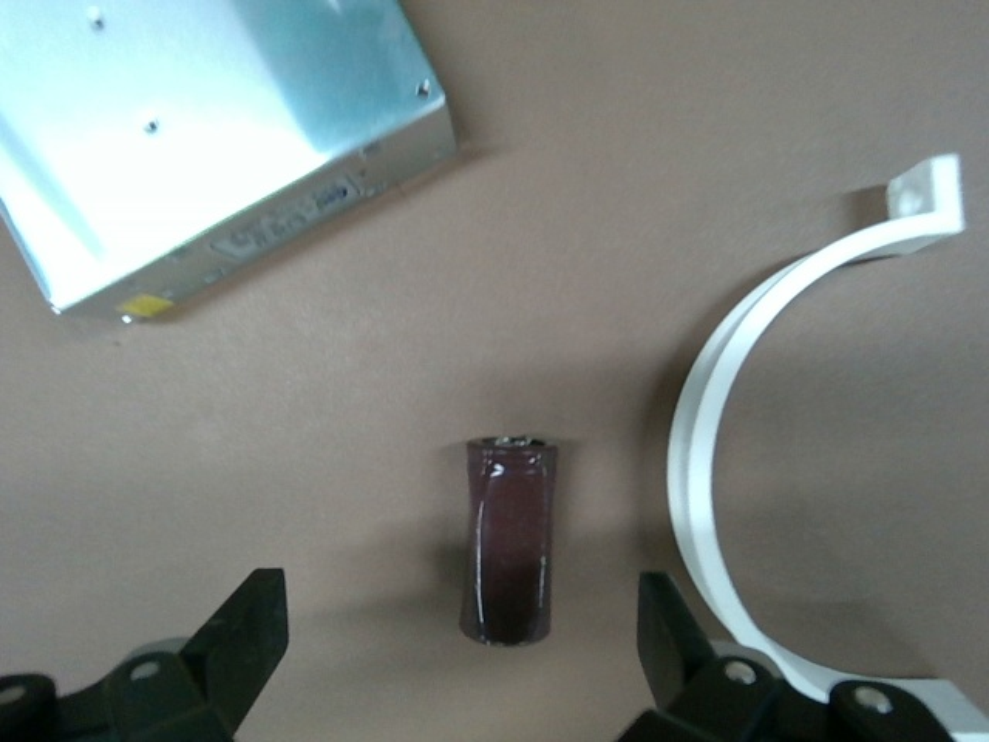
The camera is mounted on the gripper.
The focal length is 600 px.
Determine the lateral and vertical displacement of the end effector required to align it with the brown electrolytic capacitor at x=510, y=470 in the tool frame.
1.4 cm to the right and 3.2 cm up

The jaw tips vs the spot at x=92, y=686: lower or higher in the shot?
higher

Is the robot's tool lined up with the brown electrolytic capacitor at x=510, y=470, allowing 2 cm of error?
no

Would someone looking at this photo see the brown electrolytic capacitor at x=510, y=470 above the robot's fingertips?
yes

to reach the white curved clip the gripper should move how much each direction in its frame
14.4 cm to the right, 11.7 cm up and 3.2 cm forward

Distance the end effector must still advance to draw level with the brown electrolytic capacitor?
2.3 cm

